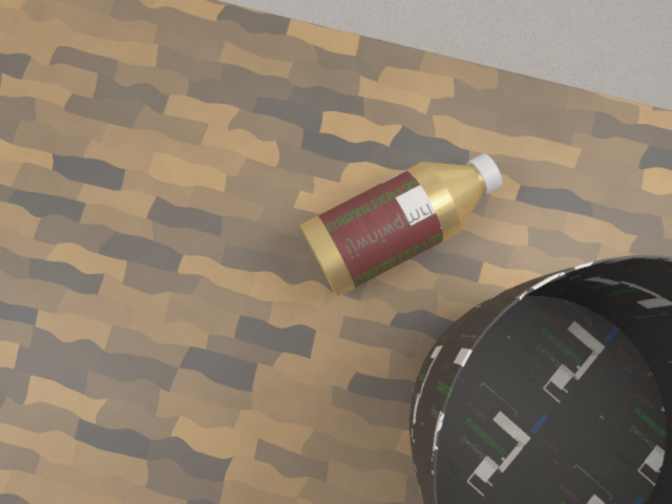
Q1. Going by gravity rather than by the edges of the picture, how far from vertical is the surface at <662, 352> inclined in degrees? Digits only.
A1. 6

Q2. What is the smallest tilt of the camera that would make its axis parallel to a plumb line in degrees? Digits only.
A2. 8

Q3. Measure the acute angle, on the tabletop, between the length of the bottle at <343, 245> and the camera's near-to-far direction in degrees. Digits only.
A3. 64

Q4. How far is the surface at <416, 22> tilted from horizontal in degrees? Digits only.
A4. 0

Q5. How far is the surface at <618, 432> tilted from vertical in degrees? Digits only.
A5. 90

